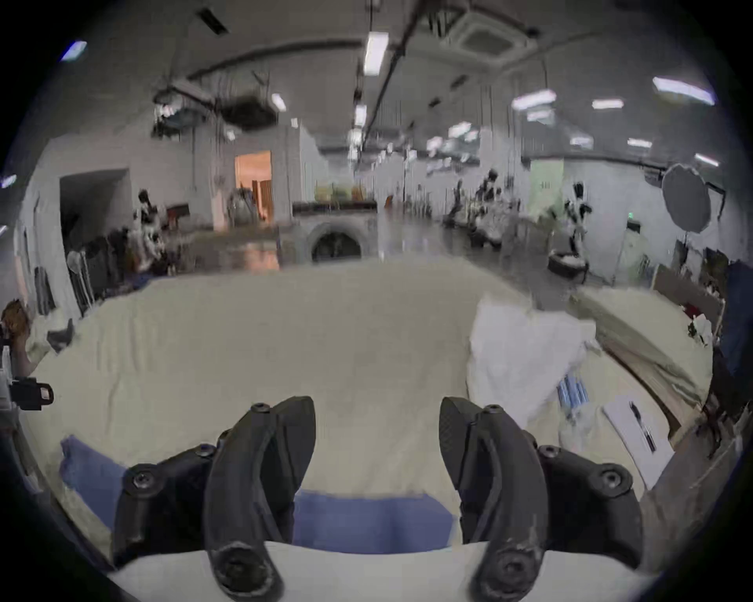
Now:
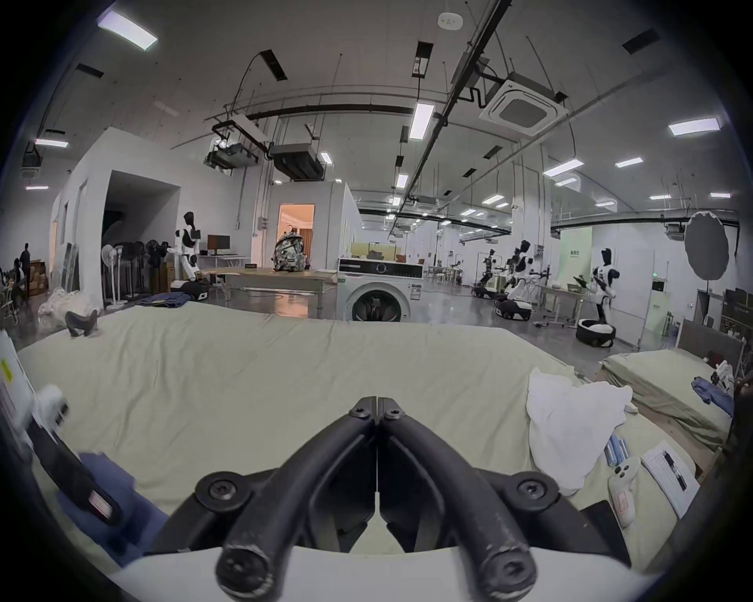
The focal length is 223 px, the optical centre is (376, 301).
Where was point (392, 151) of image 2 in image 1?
[349, 86]
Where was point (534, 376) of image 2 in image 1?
[483, 304]
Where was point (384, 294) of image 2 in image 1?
[343, 234]
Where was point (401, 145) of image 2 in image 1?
[357, 79]
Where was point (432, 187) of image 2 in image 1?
[395, 120]
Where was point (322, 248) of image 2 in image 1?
[284, 196]
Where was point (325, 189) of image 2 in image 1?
[280, 135]
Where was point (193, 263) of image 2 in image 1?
[156, 240]
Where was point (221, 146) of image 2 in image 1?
[166, 115]
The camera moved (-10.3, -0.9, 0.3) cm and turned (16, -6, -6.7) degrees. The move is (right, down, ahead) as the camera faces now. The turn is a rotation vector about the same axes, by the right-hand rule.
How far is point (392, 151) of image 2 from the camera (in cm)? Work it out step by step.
Match in image 1: (349, 86)
Lens distortion: too large to triangulate
Depth by eye ≈ 687.6 cm
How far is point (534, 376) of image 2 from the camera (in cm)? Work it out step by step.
Match in image 1: (483, 304)
Lens distortion: too large to triangulate
Depth by eye ≈ 51.2 cm
